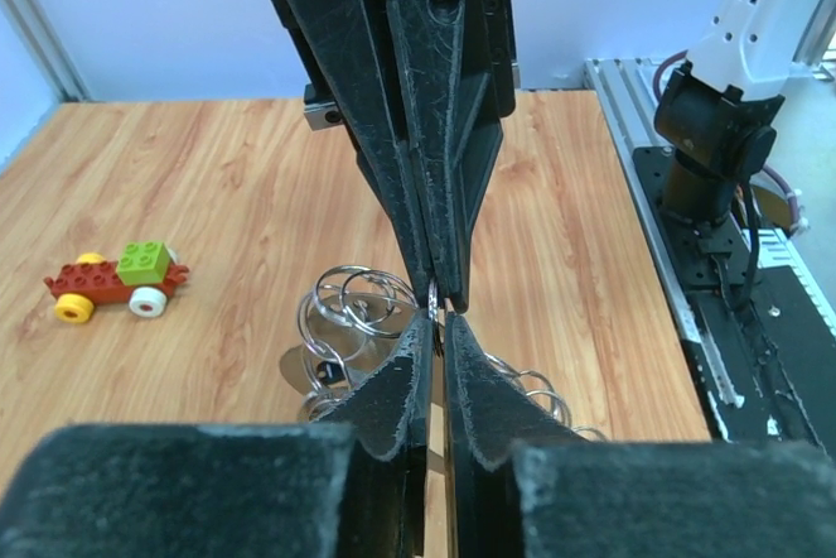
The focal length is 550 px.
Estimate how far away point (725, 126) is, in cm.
42.3
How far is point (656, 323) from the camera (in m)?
0.455
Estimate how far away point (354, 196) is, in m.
0.576
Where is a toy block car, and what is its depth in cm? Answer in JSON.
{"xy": [87, 285], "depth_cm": 46.4}
